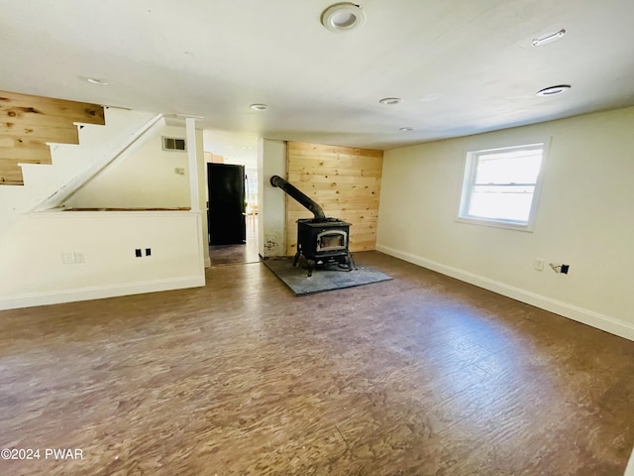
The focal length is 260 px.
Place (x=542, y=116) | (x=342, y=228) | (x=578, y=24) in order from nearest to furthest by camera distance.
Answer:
(x=578, y=24) < (x=542, y=116) < (x=342, y=228)

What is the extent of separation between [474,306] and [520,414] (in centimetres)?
161

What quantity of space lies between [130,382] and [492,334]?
121 inches

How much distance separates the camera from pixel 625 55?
1.50m

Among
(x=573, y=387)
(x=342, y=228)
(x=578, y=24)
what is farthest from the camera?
(x=342, y=228)

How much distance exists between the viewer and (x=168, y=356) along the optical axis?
2055mm

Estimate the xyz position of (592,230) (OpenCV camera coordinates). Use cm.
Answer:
(287, -8, 271)

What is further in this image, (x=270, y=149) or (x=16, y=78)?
(x=270, y=149)

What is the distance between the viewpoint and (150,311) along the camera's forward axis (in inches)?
108

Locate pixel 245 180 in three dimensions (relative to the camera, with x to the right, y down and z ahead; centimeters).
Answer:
(-161, -128, 584)

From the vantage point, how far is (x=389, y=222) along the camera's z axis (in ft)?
17.7

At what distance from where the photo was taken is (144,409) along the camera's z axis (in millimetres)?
1575

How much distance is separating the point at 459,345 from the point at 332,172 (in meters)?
3.65

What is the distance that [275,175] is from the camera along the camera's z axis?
4648 millimetres

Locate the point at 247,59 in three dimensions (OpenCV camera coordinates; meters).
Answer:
(-0.45, -1.15, 1.67)

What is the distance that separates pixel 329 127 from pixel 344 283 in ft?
6.99

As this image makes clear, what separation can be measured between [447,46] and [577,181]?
2.49m

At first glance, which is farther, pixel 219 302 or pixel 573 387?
pixel 219 302

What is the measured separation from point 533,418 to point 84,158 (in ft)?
14.6

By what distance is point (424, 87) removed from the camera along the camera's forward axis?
206 centimetres

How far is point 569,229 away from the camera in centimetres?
287

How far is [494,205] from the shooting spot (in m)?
3.67

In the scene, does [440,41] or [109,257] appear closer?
[440,41]
